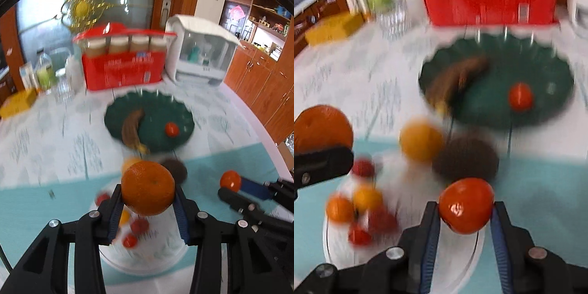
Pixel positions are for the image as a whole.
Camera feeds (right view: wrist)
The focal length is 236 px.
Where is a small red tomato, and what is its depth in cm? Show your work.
Pixel: (467, 205)
Edges: (466, 177), (466, 234)
Size in the image = 234 − 177 = 57 px
Physical size ≈ 2.9 cm
Depth = focal length × physical size ÷ size in the image = 236 × 2.9 ÷ 57 = 12.0 cm
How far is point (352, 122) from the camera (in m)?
0.356
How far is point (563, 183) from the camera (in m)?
0.257
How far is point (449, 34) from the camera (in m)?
0.477
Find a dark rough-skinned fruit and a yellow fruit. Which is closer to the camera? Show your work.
Dark rough-skinned fruit: pixel (466, 159), depth ≈ 23.0 cm
Yellow fruit: pixel (421, 140), depth ≈ 26.3 cm
Depths: 23.0 < 26.3
Closer to the camera: dark rough-skinned fruit
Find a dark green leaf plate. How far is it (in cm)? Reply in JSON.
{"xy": [545, 71], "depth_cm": 35.5}
